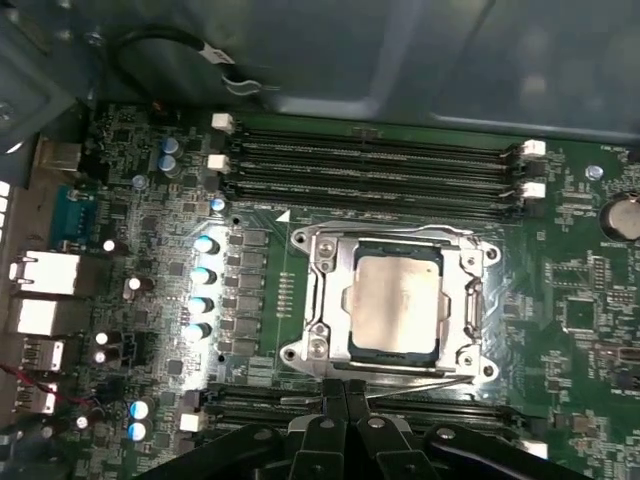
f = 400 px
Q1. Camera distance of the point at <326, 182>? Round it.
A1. around 20 cm

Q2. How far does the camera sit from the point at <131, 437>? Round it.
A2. around 17 cm

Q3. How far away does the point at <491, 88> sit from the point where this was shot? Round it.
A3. around 17 cm

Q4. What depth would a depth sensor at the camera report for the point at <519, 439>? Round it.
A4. around 17 cm

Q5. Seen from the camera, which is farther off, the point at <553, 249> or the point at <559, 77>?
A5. the point at <553, 249>

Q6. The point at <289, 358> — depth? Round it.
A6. around 19 cm

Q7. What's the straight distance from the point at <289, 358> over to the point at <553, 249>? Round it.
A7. around 14 cm

